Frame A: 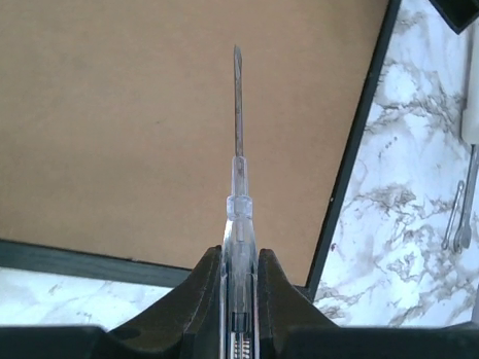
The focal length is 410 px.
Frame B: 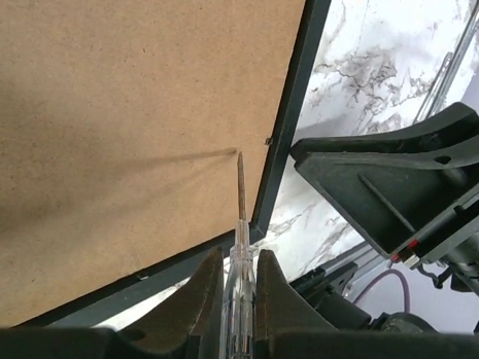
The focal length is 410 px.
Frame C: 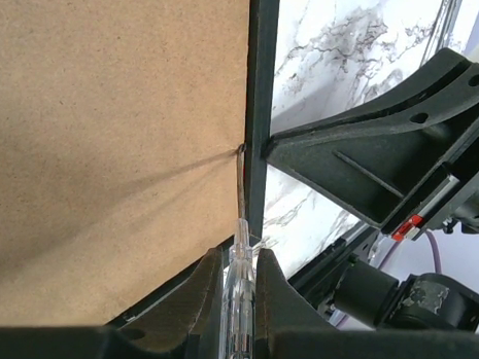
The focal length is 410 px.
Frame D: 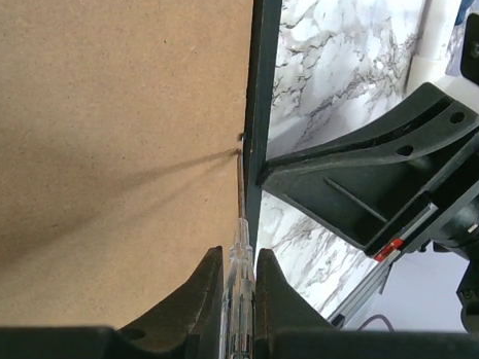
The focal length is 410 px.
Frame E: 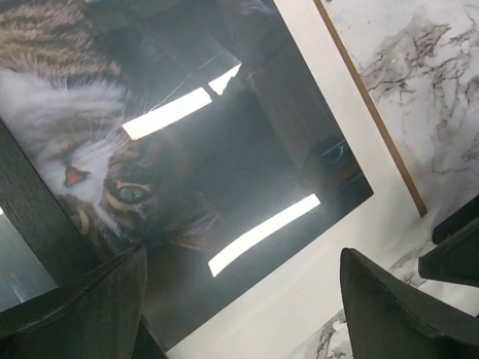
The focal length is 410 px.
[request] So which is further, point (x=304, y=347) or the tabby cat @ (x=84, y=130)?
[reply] point (x=304, y=347)
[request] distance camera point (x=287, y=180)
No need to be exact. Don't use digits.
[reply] twenty-five centimetres
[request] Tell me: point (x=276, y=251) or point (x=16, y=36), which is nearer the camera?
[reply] point (x=16, y=36)
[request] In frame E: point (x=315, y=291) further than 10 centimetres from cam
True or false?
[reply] true
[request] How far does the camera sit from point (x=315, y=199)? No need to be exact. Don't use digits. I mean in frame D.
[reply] twenty-three centimetres
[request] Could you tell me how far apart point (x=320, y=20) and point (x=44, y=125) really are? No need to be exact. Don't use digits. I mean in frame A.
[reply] twenty-five centimetres
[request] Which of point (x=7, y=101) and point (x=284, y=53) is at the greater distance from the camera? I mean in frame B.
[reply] point (x=284, y=53)
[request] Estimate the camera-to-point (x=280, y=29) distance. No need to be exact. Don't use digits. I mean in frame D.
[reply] twenty-two centimetres
